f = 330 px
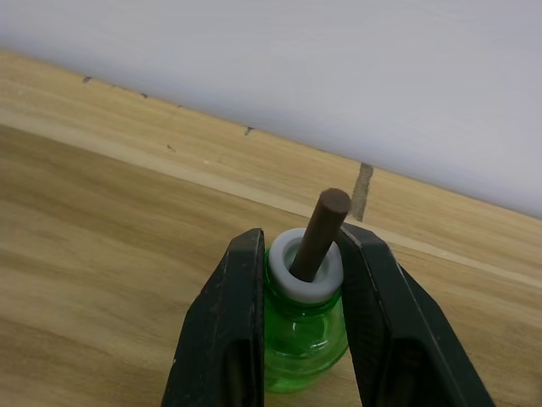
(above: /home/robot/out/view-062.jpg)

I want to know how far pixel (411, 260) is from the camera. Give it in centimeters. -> From the lens, pixel (411, 260) is about 16.2 centimetres away.
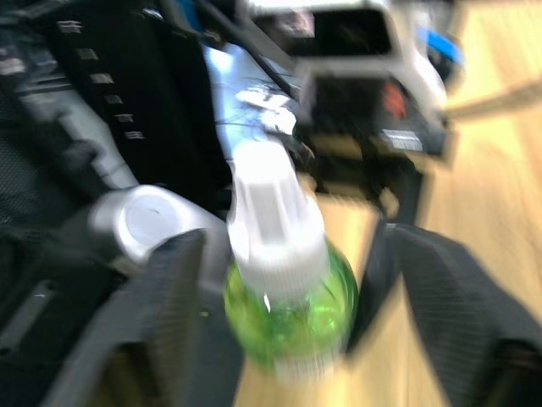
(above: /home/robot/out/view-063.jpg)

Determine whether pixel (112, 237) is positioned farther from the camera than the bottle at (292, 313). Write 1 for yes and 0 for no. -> 1
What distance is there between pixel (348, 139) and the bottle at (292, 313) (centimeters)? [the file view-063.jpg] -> The segment joining pixel (348, 139) and the bottle at (292, 313) has a length of 6.8 centimetres.
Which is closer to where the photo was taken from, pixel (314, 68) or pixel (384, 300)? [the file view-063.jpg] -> Weighing pixel (314, 68) against pixel (384, 300) for camera distance, the nearer is pixel (384, 300).
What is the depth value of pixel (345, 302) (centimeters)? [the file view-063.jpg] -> The camera depth at pixel (345, 302) is 10.8 centimetres.
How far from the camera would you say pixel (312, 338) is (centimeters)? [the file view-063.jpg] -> From the lens, pixel (312, 338) is about 10.5 centimetres away.
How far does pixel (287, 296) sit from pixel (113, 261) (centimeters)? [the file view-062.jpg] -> The Euclidean distance from pixel (113, 261) to pixel (287, 296) measures 7.9 centimetres.
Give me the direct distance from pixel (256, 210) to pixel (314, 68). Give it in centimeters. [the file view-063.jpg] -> In the real scene, pixel (256, 210) and pixel (314, 68) are separated by 7.5 centimetres, point to point.
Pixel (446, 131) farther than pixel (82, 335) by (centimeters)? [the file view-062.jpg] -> Pixel (446, 131) is farther from the camera than pixel (82, 335) by 9.2 centimetres.
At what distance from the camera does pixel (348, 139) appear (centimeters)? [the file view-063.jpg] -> Seen from the camera, pixel (348, 139) lies at a depth of 12.7 centimetres.
